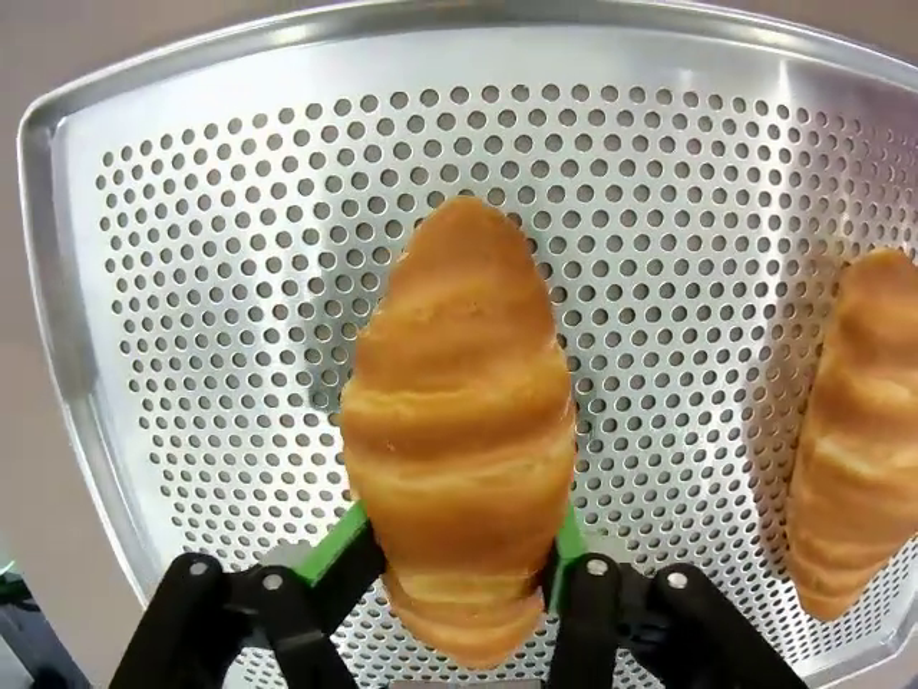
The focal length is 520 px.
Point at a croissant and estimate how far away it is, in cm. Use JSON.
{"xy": [456, 408], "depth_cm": 10.8}
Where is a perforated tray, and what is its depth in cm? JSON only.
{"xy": [693, 161], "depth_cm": 13.0}
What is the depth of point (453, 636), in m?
0.123
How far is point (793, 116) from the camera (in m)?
0.124
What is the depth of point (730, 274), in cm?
14.1
